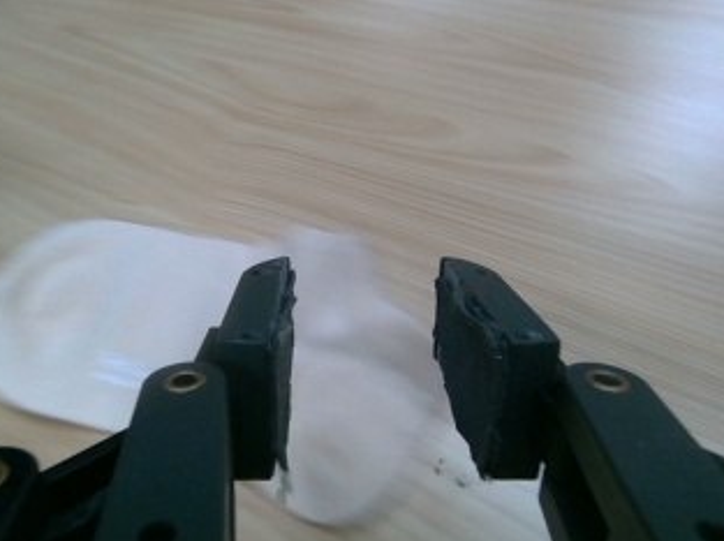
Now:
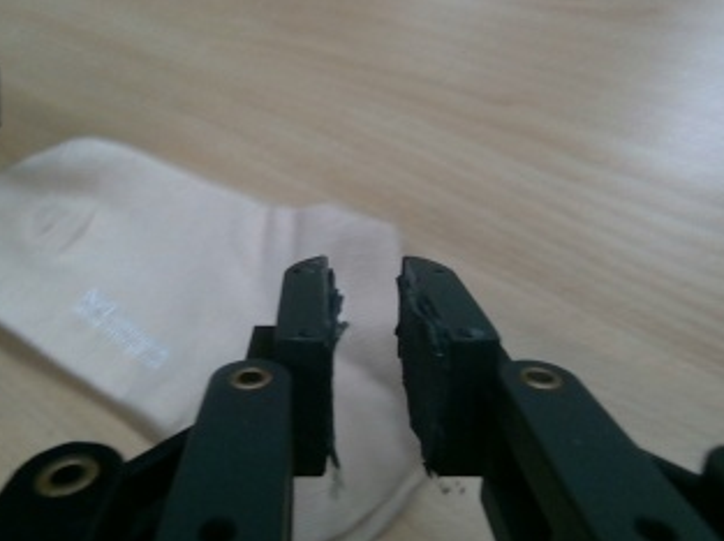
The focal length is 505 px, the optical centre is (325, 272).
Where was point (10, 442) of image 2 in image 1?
out of view
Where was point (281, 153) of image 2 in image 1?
hidden
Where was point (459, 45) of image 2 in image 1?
[441, 250]
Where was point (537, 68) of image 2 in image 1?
[544, 288]
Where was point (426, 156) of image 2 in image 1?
[409, 451]
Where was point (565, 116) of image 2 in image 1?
hidden
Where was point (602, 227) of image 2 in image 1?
out of view
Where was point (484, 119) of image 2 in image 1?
hidden
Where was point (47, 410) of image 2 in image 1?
out of view
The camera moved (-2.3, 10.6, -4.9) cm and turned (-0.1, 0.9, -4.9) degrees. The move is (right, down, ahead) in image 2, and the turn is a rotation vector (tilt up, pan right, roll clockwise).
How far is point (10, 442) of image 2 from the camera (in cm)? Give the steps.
Same point in image 1: out of view, so can't triangulate
Estimated depth ≈ 15.8 cm
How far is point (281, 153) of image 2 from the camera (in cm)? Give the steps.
Same point in image 1: hidden, so can't triangulate
Estimated depth ≈ 21.6 cm
